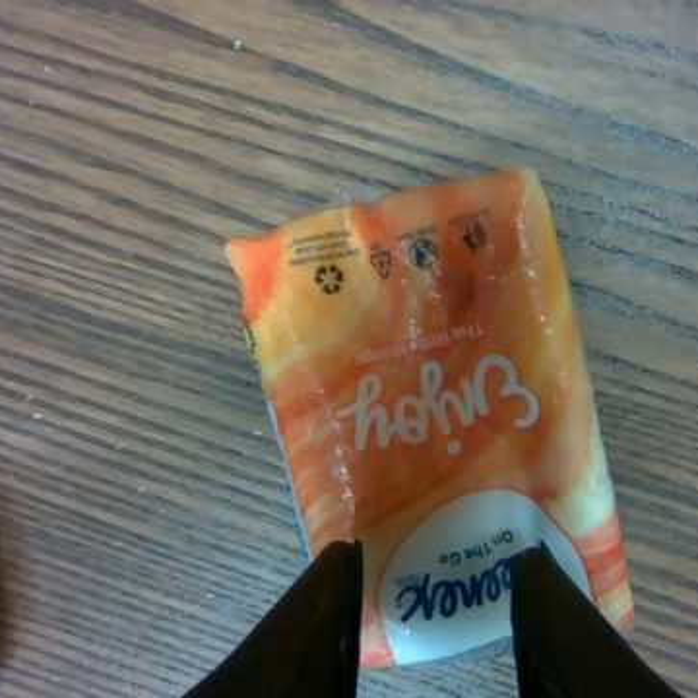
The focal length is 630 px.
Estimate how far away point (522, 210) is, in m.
0.095
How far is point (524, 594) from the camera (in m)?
0.081
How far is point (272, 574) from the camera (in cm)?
13.1
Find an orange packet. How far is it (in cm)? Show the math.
Pixel: (412, 326)
Edges: (382, 203), (486, 644)
Size in pixels = sqrt((486 - 382)**2 + (644 - 203)**2) = 453 px
Actual size ~ 6.7 cm
Distance = focal length * actual size / size in pixels = 630 * 6.7 / 453 = 9.3 cm
